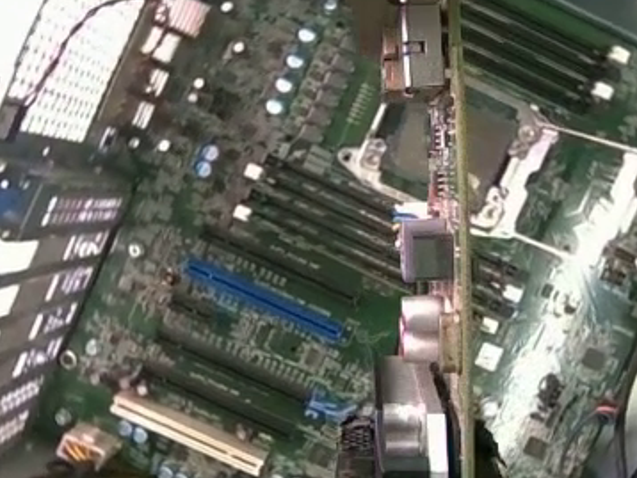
Q: Give me the depth of the point at 422,164.
A: 14.5 inches
Q: Work out which of the point at 612,233 and the point at 255,93 is closer to the camera.
A: the point at 612,233
Q: Looking at this photo, would you say the point at 27,141 is nearer to the camera than the point at 171,349?
A: yes
